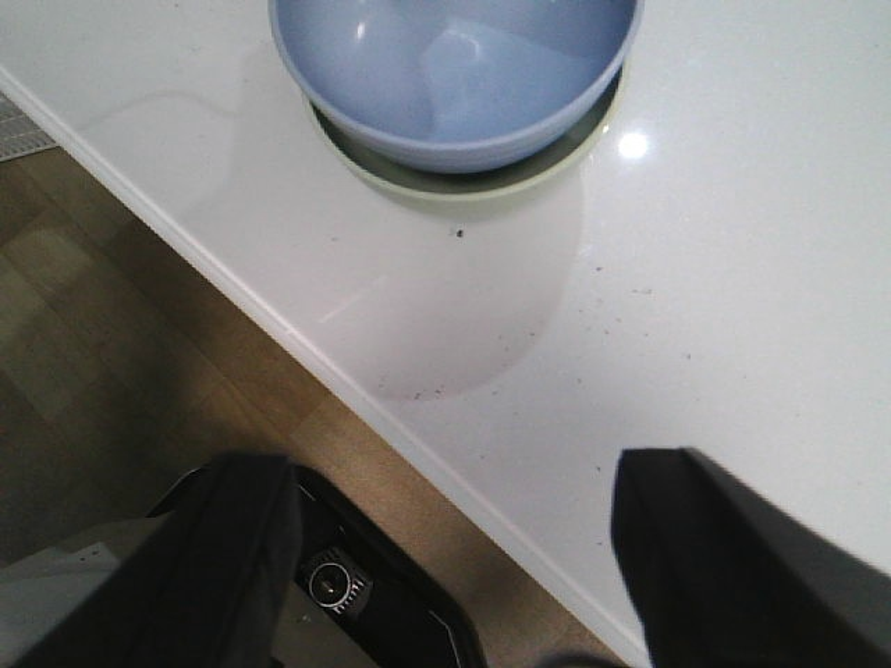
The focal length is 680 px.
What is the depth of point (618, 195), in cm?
32.6
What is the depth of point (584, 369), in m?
0.301
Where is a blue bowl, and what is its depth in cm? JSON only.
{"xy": [453, 86], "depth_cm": 33.4}
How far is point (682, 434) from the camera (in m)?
0.289
